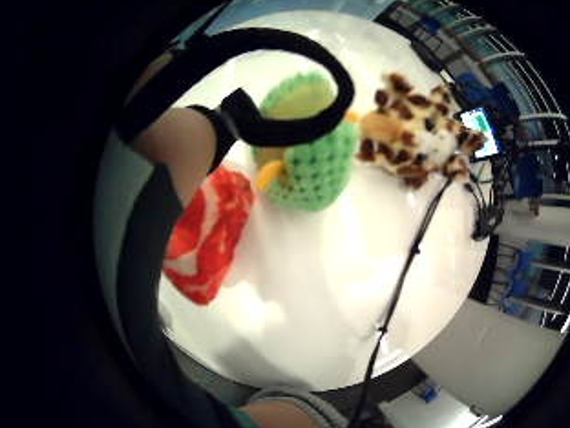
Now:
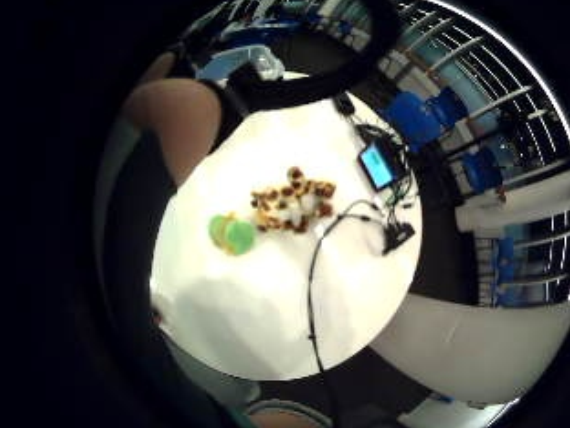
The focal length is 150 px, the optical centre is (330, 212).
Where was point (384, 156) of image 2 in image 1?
[492, 126]
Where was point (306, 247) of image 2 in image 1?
[416, 210]
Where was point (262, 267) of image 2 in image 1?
[355, 234]
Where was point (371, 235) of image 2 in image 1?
[467, 209]
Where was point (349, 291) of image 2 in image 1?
[442, 275]
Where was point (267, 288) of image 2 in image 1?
[357, 268]
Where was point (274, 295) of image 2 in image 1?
[365, 280]
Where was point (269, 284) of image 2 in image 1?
[361, 262]
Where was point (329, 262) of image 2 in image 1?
[436, 235]
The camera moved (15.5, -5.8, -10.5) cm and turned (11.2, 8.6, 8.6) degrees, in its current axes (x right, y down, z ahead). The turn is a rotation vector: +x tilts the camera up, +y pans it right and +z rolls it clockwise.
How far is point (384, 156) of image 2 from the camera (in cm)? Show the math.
In image 1: (492, 126)
Lens distortion: too large to triangulate
Depth ≈ 34.1 cm
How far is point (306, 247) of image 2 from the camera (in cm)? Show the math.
In image 1: (416, 210)
Lens distortion: too large to triangulate
Depth ≈ 32.6 cm
